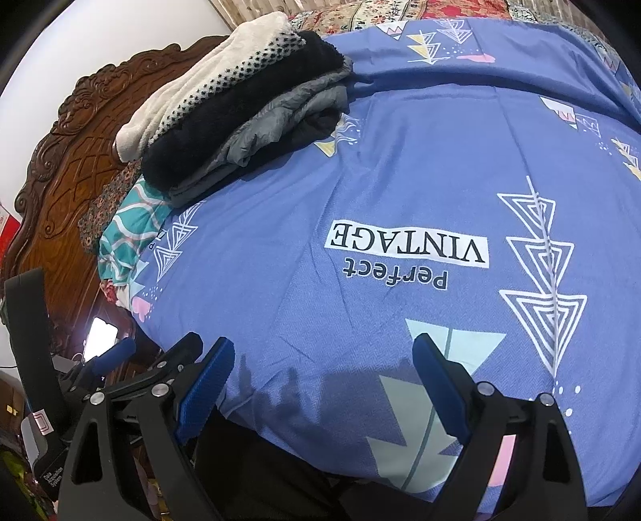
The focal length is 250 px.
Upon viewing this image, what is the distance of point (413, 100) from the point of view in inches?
14.14

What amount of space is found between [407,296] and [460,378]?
13.5cm

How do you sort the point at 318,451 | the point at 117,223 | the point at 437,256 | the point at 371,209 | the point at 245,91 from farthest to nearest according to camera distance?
the point at 117,223 → the point at 245,91 → the point at 371,209 → the point at 437,256 → the point at 318,451

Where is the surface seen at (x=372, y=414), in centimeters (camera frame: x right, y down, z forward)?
(4.0, 11.1, 16.6)

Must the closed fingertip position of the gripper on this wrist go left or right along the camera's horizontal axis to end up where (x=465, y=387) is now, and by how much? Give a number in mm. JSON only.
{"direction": "right", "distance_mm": 50}

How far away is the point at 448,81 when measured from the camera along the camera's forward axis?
334 millimetres

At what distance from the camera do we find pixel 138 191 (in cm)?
44.8

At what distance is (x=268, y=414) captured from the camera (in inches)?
7.80

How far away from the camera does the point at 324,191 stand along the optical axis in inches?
12.10

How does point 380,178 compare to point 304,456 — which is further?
point 380,178

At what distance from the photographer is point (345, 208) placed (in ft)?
0.903

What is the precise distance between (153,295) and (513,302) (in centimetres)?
51.5

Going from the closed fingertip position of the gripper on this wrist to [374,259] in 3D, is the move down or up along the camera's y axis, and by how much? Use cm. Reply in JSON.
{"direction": "up", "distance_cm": 4.8}

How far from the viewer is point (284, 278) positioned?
0.263m

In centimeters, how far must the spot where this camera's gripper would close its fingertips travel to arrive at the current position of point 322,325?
9.1

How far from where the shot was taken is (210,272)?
326 mm

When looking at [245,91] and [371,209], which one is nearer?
[371,209]

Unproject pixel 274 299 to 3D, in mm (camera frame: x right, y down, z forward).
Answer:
(-49, 30, 255)

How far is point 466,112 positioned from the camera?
0.291 metres

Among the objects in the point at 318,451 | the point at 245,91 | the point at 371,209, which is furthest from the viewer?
the point at 245,91

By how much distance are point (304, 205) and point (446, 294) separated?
20.4cm

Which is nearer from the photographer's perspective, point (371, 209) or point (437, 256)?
point (437, 256)

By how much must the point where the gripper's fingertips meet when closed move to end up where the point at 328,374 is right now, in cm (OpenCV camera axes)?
(0.5, 5.0, 6.7)

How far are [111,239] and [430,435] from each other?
2.166 ft

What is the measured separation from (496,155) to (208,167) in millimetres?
477

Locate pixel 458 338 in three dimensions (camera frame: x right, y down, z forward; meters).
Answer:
(0.111, 0.054, 0.172)

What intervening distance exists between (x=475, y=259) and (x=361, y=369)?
143mm
